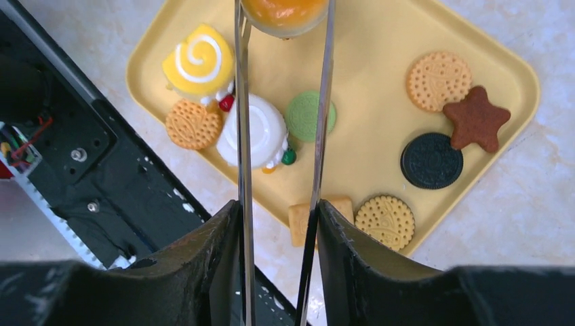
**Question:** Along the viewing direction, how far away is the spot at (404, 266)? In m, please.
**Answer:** Somewhere near 0.071m.

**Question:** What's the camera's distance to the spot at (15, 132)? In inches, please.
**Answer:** Somewhere near 12.1in.

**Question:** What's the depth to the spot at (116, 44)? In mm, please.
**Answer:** Estimated at 288mm.

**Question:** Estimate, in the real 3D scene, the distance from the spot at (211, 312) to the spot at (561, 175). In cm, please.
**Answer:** Roughly 29.0cm.

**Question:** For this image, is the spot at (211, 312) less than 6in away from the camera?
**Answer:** yep

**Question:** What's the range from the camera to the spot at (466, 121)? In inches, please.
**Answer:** Looks like 8.7in.

